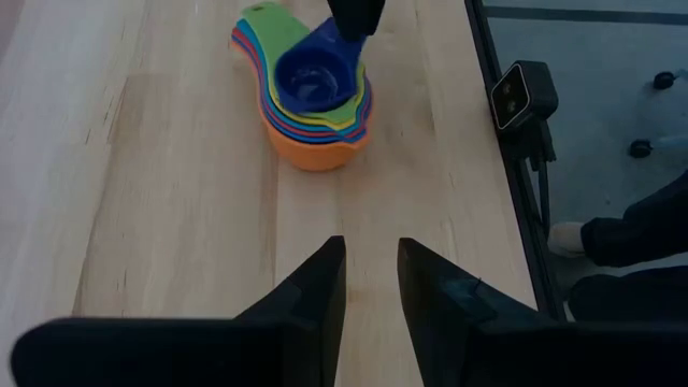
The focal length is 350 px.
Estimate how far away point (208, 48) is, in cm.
33.3
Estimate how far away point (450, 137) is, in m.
0.315
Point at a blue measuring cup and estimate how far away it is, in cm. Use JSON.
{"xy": [316, 66], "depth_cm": 24.9}
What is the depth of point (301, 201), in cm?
28.2
